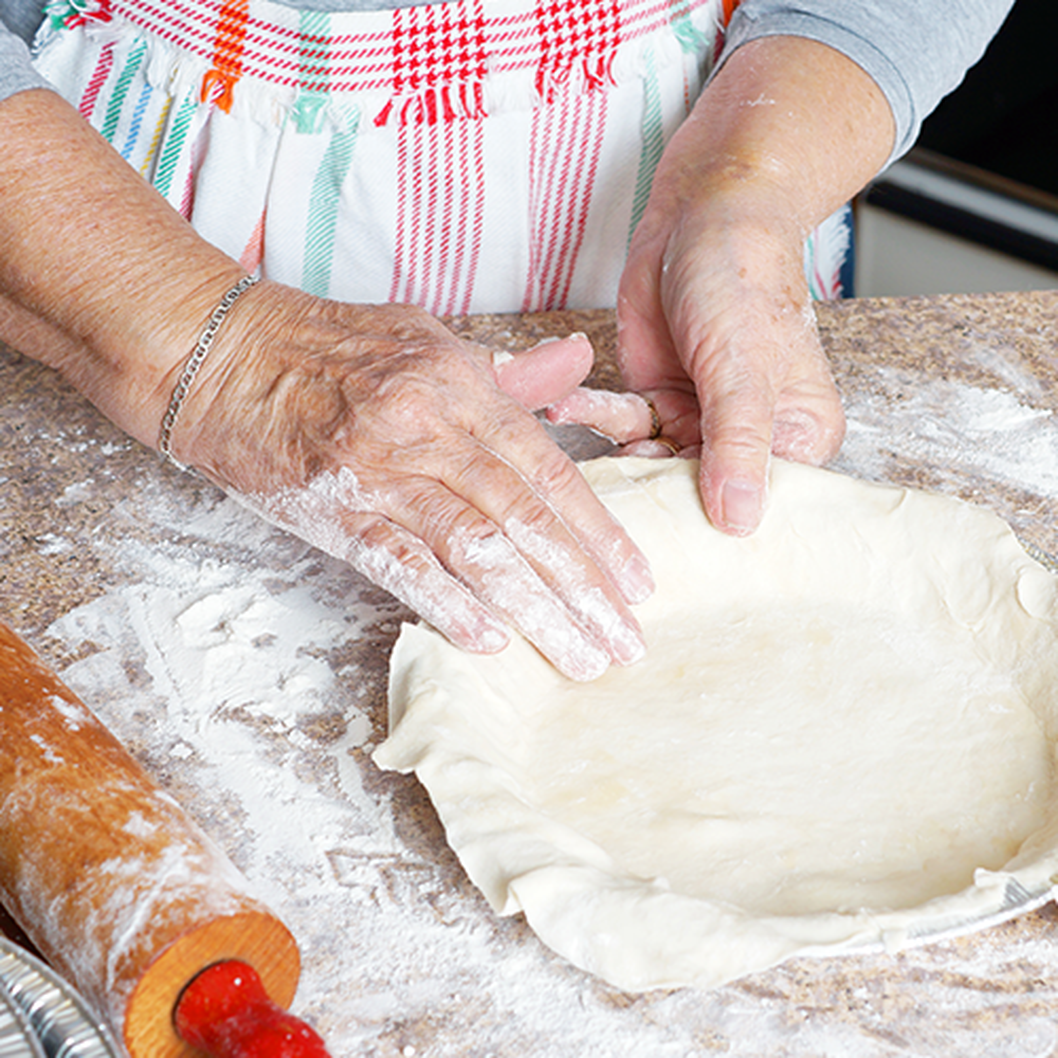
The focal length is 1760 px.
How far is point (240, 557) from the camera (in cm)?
59.5
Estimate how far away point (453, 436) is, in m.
0.533
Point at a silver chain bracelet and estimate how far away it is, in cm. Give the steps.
Location: (195, 367)
Opposite edges: (159, 451), (246, 276)
Span in the image = √((246 - 159)² + (451 - 276)²) = 195 px
Physical span ≈ 6.3 cm
Depth = focal length · physical span / span in the image = 1760 · 6.3 / 195 = 56.9 cm
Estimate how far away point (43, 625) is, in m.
0.568
